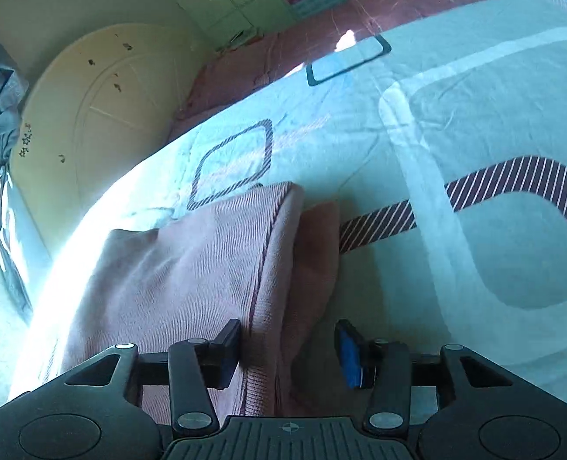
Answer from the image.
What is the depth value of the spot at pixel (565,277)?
5in
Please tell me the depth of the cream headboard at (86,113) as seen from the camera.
36in
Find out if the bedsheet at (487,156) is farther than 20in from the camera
Nope
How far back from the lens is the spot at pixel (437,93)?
9in
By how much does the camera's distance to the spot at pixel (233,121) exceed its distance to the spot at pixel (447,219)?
9in
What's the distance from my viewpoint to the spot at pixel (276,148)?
12in
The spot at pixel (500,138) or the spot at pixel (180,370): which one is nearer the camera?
The spot at pixel (180,370)
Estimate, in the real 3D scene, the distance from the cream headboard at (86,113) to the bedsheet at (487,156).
46in
